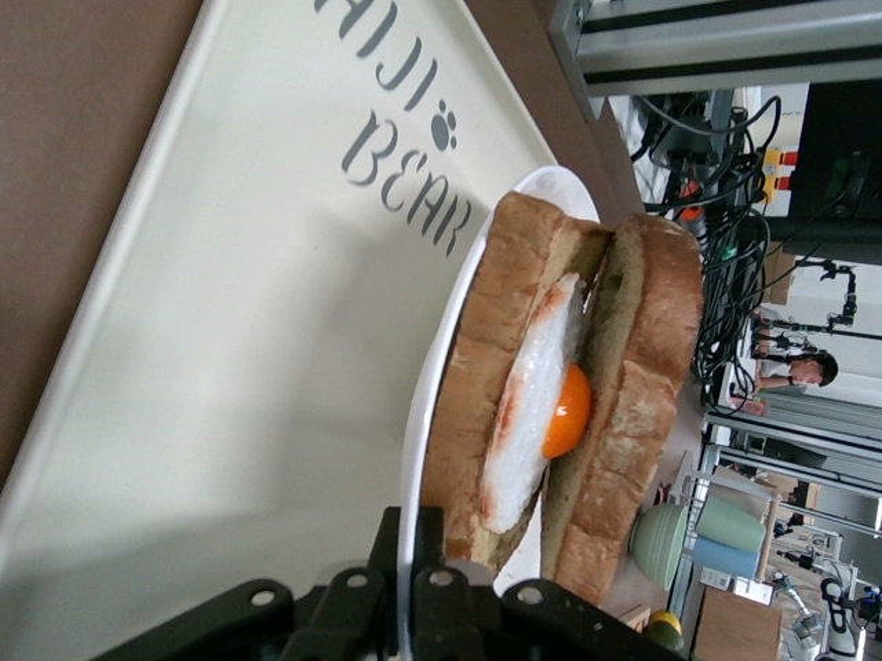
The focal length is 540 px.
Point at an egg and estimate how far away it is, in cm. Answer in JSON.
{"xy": [543, 412], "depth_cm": 16.6}
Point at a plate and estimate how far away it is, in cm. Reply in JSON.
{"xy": [553, 185], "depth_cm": 19.4}
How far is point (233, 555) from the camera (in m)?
0.167
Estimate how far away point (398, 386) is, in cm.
22.4
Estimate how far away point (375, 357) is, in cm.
20.9
